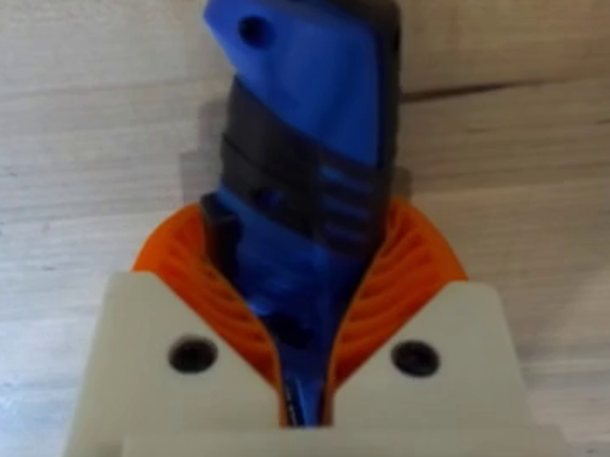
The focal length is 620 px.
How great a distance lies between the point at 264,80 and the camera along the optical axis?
6.54 inches

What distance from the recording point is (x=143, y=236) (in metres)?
0.216

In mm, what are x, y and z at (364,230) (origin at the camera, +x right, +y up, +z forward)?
(17, 0, 175)

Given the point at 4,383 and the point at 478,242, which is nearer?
the point at 478,242

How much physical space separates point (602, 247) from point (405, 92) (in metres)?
0.095

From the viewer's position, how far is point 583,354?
255 millimetres

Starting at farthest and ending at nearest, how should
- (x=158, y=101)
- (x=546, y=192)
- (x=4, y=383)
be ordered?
(x=4, y=383), (x=546, y=192), (x=158, y=101)

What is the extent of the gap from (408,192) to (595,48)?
2.74 inches

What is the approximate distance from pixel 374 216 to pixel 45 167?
10.8 cm

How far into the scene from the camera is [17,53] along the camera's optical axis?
0.176 meters

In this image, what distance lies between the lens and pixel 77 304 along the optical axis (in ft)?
0.771

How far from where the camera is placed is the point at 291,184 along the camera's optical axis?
0.172m

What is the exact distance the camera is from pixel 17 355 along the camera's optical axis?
0.824 feet

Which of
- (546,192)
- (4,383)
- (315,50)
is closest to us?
(315,50)

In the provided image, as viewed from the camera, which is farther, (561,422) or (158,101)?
(561,422)

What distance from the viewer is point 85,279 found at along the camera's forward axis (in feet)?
0.746

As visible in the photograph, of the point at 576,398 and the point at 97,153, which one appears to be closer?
the point at 97,153

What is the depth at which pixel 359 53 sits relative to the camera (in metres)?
0.163

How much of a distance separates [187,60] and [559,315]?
0.549 ft

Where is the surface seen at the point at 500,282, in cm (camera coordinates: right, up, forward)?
(7.2, -2.0, 23.2)

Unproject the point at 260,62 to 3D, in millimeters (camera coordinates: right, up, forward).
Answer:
(-12, 45, 164)

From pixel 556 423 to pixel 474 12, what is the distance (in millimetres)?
192

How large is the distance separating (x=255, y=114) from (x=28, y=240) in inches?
4.03
